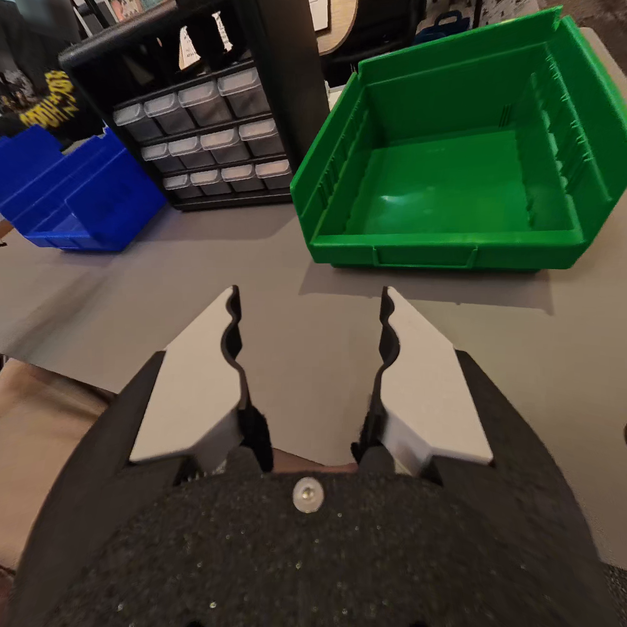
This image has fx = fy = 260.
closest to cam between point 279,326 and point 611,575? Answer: Point 611,575
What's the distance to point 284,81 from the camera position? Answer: 28.2 cm
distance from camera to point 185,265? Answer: 37.7 cm
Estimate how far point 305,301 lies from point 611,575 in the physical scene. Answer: 25.8 cm
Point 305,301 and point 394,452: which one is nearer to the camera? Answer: Point 394,452
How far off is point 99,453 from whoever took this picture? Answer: 6.0 cm
